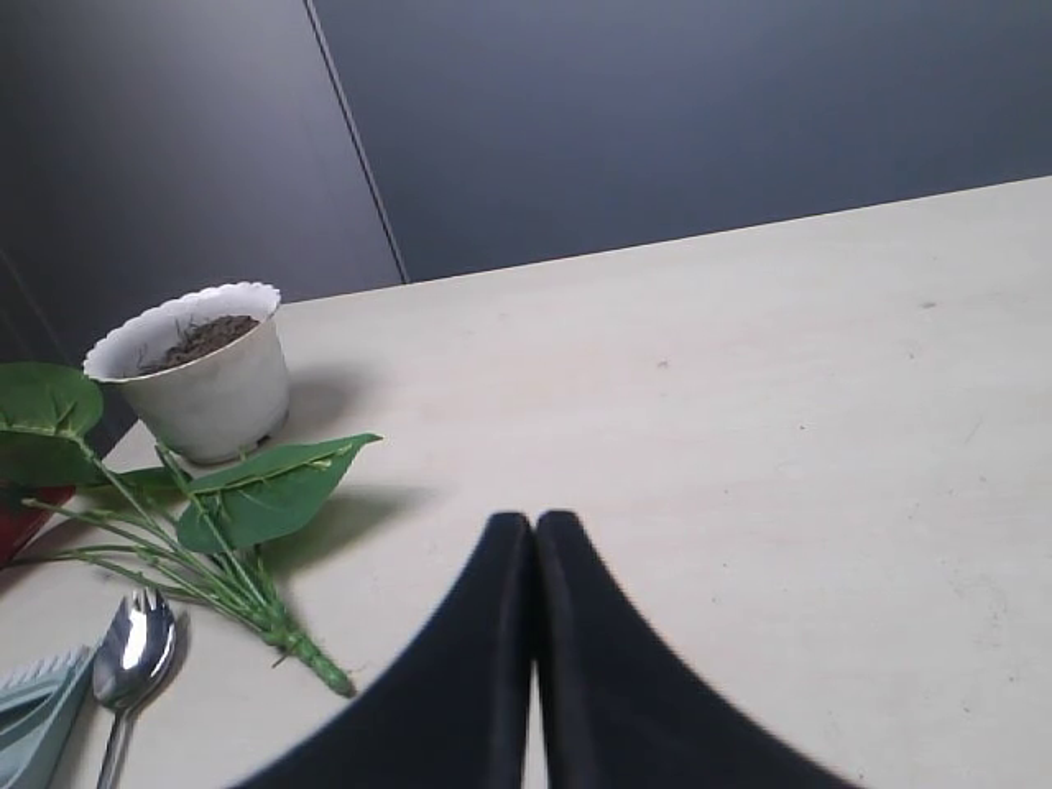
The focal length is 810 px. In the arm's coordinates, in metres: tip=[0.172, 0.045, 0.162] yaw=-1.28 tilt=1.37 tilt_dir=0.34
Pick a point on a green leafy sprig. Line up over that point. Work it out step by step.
Green leafy sprig: at (232, 512)
Spot straight below the gripper: below the picture
Offset right in the picture ≈ -0.204 m
Offset up in the picture ≈ 0.249 m
Picture right, in the arm's axes = (cos(yaw), sin(yaw)) = (cos(-1.28), sin(-1.28)) = (0.287, -0.958)
Picture up, in the arm's axes = (-sin(yaw), cos(yaw)) = (0.958, 0.287)
Move = offset right × picture right + offset up × picture up = -0.204 × (0.287, -0.958) + 0.249 × (0.958, 0.287) = (0.180, 0.267) m
Target = tip + move = (0.172, 0.045) + (0.180, 0.267) = (0.352, 0.312) m
Length of the move = √(0.180² + 0.267²) = 0.322 m
Lined up before the move (within 0.02 m)? 0.322 ≥ 0.02, so no
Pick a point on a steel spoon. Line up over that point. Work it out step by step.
Steel spoon: at (133, 646)
Spot straight below the gripper: below the picture
Offset right in the picture ≈ -0.241 m
Offset up in the picture ≈ 0.180 m
Picture right, in the arm's axes = (cos(yaw), sin(yaw)) = (cos(-1.28), sin(-1.28)) = (0.287, -0.958)
Picture up, in the arm's axes = (-sin(yaw), cos(yaw)) = (0.958, 0.287)
Move = offset right × picture right + offset up × picture up = -0.241 × (0.287, -0.958) + 0.180 × (0.958, 0.287) = (0.103, 0.283) m
Target = tip + move = (0.172, 0.045) + (0.103, 0.283) = (0.275, 0.328) m
Length of the move = √(0.103² + 0.283²) = 0.301 m
Lined up before the move (within 0.02 m)? 0.301 ≥ 0.02, so no
